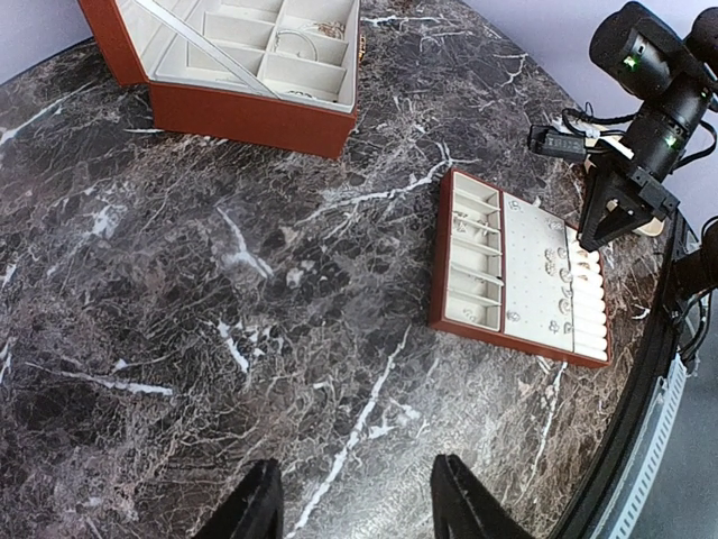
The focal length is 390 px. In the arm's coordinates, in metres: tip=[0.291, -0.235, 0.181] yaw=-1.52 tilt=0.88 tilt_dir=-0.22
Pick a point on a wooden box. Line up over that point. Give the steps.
Wooden box: at (252, 96)
Going straight down, the gripper lands at: (279, 449)
Offset right in the picture ≈ -0.046 m
Offset up in the picture ≈ 0.248 m
Picture right, in the arm's axes = (cos(yaw), sin(yaw)) = (cos(-1.52), sin(-1.52)) = (0.051, -0.999)
Picture up, in the arm's axes = (-sin(yaw), cos(yaw)) = (0.999, 0.051)
Move = offset right × picture right + offset up × picture up = -0.046 × (0.051, -0.999) + 0.248 × (0.999, 0.051) = (0.245, 0.059) m
New position = tip + move = (0.291, -0.235) + (0.245, 0.059) = (0.536, -0.176) m
Distance to move = √(0.245² + 0.059²) = 0.252 m
Lined up already (within 0.02 m)? 0.252 ≥ 0.02, so no
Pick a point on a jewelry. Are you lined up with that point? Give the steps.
Jewelry: at (283, 33)
Going straight down, the gripper lands at: (279, 449)
Offset right in the picture ≈ -0.034 m
Offset up in the picture ≈ 0.382 m
Picture right, in the arm's axes = (cos(yaw), sin(yaw)) = (cos(-1.52), sin(-1.52)) = (0.051, -0.999)
Picture up, in the arm's axes = (-sin(yaw), cos(yaw)) = (0.999, 0.051)
Move = offset right × picture right + offset up × picture up = -0.034 × (0.051, -0.999) + 0.382 × (0.999, 0.051) = (0.380, 0.053) m
New position = tip + move = (0.291, -0.235) + (0.380, 0.053) = (0.671, -0.182) m
Distance to move = √(0.380² + 0.053²) = 0.384 m
Lined up (within 0.02 m)? 0.384 ≥ 0.02, so no
